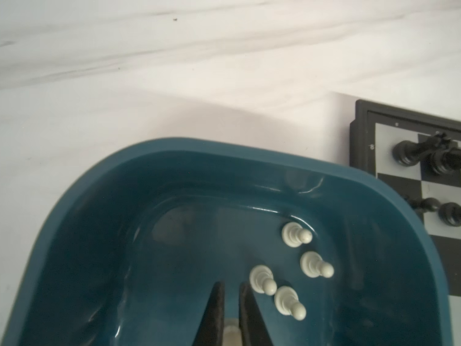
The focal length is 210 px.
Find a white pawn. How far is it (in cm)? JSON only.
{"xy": [288, 305], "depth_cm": 12.5}
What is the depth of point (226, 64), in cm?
17.1
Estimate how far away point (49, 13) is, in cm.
15.9
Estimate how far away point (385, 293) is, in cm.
10.8
